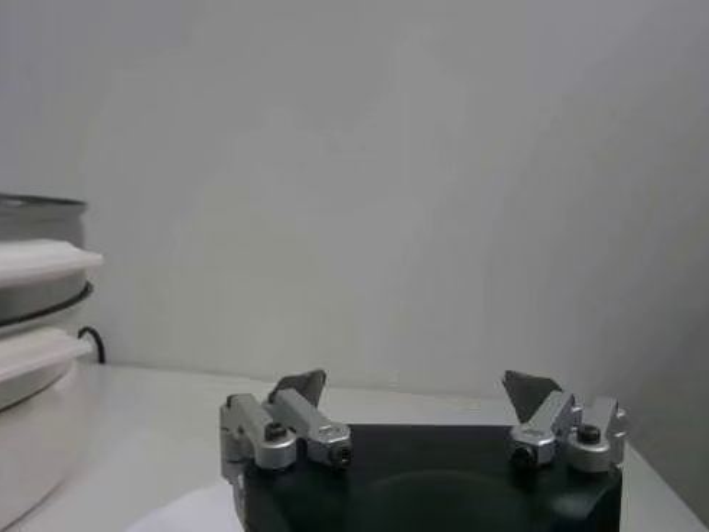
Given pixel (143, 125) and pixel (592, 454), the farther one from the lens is pixel (143, 125).
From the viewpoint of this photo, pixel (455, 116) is five hundred thirty-nine millimetres away.
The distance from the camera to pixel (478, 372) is five hundred eighty-nine millimetres.
